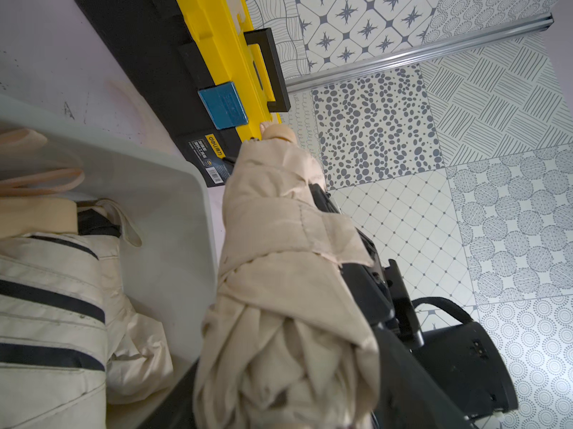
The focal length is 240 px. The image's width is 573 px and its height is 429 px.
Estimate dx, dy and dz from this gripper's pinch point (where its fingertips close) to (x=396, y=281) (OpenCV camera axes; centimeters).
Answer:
(7.3, -0.2, 7.6)

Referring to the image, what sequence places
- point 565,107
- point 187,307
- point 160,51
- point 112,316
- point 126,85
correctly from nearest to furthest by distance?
point 112,316 → point 187,307 → point 160,51 → point 126,85 → point 565,107

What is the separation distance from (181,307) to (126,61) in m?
0.338

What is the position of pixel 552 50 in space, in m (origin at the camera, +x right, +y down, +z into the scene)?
(0.747, -0.429, 0.610)

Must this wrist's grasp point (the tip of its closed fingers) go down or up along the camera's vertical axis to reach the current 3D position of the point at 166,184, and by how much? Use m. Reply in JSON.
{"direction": "up", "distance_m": 0.076}

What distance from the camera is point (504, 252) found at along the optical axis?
593 millimetres

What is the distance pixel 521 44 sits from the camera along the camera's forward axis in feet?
2.076

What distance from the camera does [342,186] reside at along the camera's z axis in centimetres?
72.3

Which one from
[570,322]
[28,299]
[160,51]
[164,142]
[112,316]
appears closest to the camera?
[28,299]

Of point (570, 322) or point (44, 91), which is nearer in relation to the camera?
point (44, 91)

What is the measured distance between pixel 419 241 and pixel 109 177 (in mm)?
688

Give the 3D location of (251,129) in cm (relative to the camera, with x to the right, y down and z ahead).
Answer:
(-5.8, -13.9, 42.1)

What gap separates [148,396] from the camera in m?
0.229

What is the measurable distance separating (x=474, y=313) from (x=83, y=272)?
30.99 inches

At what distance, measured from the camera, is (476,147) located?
2.083ft

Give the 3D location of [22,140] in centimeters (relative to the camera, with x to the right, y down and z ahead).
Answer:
(-12.2, -3.2, 12.0)

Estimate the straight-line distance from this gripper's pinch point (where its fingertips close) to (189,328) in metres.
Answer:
0.202

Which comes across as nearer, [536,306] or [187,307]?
[187,307]

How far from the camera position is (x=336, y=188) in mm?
727

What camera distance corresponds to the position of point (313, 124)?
769mm

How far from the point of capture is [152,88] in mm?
391

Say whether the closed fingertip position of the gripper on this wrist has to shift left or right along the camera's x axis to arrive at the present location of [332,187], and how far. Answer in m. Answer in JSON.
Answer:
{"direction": "right", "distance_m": 0.136}

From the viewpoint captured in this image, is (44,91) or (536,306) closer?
(44,91)

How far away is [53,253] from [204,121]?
319 mm

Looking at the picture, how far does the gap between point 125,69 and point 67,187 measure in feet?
0.925

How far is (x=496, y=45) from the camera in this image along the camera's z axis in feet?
2.135

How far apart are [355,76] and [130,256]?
2.495ft
